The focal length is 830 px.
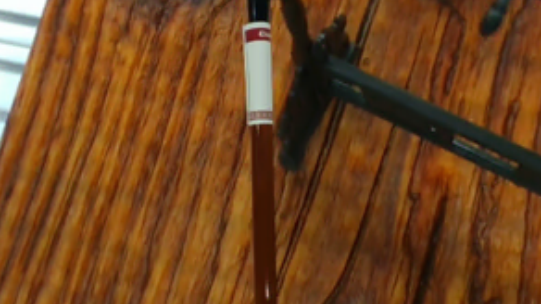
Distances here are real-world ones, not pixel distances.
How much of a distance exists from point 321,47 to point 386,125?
0.490 feet

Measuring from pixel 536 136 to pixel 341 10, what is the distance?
0.565 ft

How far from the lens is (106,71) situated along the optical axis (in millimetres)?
653

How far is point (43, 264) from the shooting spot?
62.5 centimetres

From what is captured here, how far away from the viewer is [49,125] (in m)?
0.65

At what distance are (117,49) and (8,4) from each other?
0.331ft

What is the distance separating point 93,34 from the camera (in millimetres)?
661

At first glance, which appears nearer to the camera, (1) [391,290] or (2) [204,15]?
(1) [391,290]

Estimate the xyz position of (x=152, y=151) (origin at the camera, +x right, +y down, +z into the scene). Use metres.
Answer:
(-0.089, -0.001, 0.635)

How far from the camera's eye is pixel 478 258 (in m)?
0.59

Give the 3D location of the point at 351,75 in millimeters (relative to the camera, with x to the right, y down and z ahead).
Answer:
(48, -46, 494)

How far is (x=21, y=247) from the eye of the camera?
0.63 m

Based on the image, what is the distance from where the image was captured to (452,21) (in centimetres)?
62.8

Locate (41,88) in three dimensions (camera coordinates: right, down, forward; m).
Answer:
(-0.179, -0.050, 0.656)

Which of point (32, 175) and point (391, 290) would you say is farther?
point (32, 175)

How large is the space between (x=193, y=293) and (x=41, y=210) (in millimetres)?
134

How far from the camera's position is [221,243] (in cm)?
61.4

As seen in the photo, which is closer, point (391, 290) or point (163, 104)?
point (391, 290)

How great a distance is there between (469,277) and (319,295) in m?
0.11

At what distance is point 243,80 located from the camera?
63.8 centimetres

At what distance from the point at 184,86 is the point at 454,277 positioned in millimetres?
245
